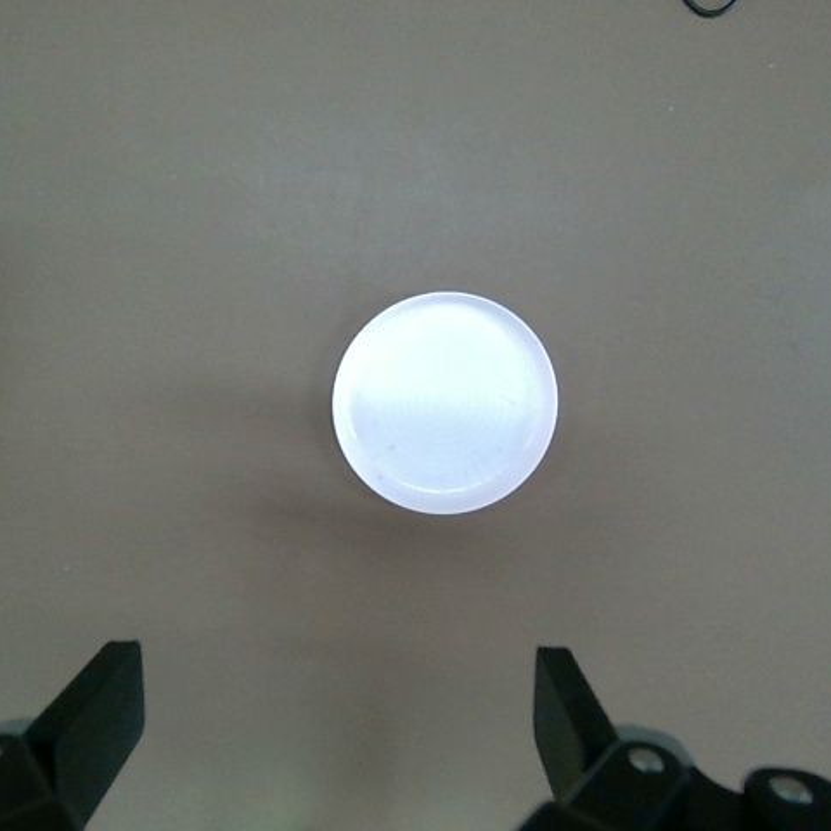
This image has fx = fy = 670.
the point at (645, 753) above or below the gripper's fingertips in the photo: below
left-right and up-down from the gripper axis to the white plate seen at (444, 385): right: 2.4in; up: 1.6in
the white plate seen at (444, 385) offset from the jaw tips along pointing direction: 15.8in
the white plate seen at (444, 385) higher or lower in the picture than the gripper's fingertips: higher
